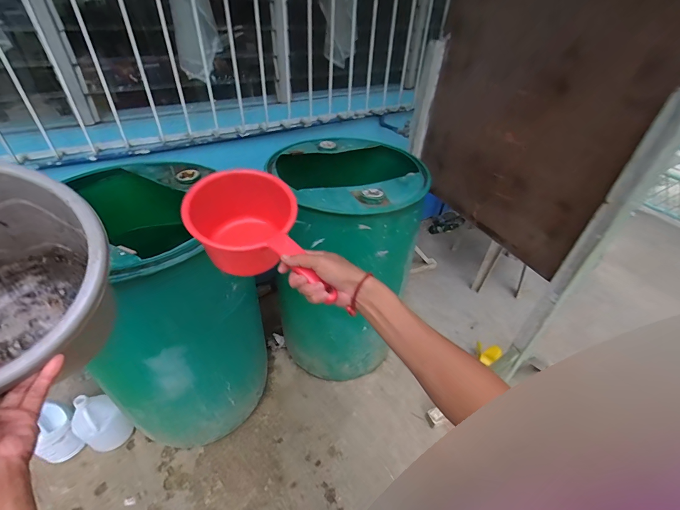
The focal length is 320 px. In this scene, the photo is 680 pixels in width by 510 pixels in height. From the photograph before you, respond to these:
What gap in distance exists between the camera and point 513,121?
108.4 centimetres

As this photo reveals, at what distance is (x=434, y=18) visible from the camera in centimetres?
138.9

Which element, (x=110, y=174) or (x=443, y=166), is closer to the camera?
(x=110, y=174)

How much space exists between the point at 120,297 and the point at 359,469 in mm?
1084

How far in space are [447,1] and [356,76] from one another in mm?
454

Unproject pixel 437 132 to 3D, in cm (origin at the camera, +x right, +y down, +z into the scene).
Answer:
(42.5, -53.6, 140.1)

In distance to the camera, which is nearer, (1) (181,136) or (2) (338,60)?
(1) (181,136)

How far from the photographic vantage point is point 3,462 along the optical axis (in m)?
0.243

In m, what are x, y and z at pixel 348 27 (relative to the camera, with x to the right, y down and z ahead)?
(0.035, -0.989, 1.393)

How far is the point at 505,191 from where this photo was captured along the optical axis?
1207 millimetres

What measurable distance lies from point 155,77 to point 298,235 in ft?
2.357

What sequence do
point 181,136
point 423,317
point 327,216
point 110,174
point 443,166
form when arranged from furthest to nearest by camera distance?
point 423,317 > point 443,166 > point 181,136 > point 110,174 > point 327,216

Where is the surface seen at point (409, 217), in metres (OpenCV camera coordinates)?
(0.220, -0.120, 1.017)

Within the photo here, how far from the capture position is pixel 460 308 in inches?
74.06

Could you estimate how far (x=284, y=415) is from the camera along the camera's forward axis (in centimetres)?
139.9

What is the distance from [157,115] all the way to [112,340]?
0.797m

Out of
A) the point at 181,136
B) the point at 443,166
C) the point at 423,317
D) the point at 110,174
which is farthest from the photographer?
the point at 423,317

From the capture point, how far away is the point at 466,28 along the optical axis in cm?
109.7

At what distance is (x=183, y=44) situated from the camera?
1.267m

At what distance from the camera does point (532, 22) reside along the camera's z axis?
33.75 inches

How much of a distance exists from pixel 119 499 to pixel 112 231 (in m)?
0.969

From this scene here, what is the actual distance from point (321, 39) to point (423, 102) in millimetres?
580

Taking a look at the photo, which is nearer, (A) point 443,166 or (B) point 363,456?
(B) point 363,456
